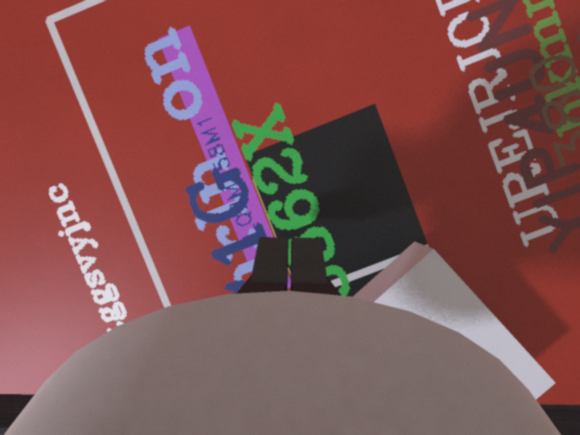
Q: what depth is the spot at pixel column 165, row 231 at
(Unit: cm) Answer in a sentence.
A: Along the camera's viewing axis, the spot at pixel column 165, row 231 is 12.6 cm out.
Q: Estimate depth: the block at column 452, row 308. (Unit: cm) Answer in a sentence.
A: From the lens, the block at column 452, row 308 is about 10.8 cm away.
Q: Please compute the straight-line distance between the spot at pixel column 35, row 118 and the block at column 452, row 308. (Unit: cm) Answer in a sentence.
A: A straight line from the spot at pixel column 35, row 118 to the block at column 452, row 308 would be 15.0 cm long.
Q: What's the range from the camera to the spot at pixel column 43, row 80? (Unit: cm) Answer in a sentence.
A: The camera sees the spot at pixel column 43, row 80 at a depth of 12.4 cm.
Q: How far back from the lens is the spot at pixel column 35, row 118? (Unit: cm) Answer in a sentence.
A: From where the picture was taken, the spot at pixel column 35, row 118 is about 12.4 cm away.
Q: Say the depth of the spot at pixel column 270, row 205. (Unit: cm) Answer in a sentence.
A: The spot at pixel column 270, row 205 is at a depth of 12.5 cm.
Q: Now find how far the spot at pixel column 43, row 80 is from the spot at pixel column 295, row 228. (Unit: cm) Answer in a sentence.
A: distance from the spot at pixel column 295, row 228 to the spot at pixel column 43, row 80 is roughly 10.0 cm
